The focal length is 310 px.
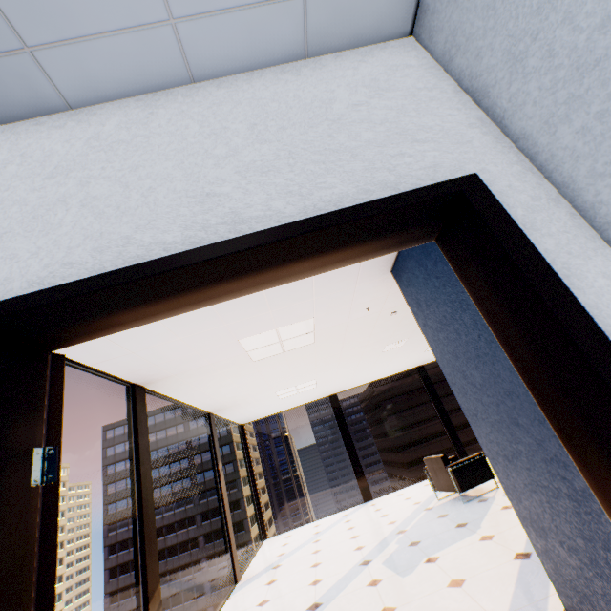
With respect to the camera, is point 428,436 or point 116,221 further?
point 428,436

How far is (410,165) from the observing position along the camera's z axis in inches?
40.5

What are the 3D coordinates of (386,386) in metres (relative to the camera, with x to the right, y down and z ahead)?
(17.10, 17.10, 64.75)

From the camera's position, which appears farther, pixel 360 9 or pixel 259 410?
pixel 259 410

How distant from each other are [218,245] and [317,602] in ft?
15.3

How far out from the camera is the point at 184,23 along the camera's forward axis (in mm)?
1117

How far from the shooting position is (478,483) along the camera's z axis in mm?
5543

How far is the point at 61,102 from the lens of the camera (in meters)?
1.21

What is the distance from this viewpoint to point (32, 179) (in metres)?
1.07

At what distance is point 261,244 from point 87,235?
560 mm

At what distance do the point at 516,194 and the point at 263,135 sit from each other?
34.6 inches

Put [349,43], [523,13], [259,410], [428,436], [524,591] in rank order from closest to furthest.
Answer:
[523,13]
[349,43]
[524,591]
[259,410]
[428,436]

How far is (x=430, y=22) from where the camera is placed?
1.26 m

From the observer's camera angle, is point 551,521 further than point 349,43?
Yes

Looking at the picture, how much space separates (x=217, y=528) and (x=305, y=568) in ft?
216

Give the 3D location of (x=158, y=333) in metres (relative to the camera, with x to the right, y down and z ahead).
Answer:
(-1.46, 0.28, 3.02)

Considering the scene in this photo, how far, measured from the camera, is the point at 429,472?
6281 mm

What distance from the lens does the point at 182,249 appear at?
0.91 metres

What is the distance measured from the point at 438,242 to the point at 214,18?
3.85 feet

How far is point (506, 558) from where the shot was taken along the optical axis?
318 centimetres

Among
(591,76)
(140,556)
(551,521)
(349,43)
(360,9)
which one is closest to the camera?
(591,76)

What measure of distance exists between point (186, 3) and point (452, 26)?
0.98 meters

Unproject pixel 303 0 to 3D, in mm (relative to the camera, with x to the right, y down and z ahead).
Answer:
(-9, -1161, 1163)
